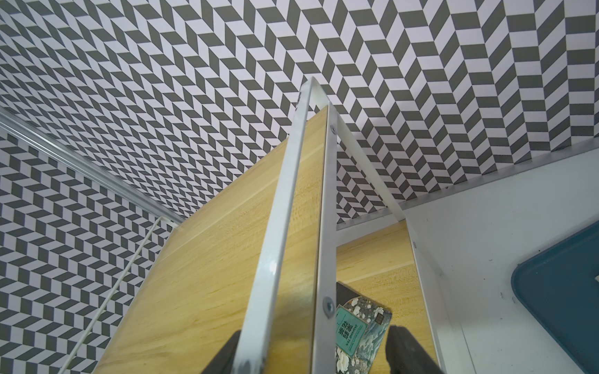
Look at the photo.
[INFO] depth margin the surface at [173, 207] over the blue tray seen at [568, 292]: 19.2 in
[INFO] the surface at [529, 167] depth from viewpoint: 15.2 in
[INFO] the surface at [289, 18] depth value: 13.0 in
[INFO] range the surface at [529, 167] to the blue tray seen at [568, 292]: 8.0 in
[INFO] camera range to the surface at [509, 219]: 14.1 in
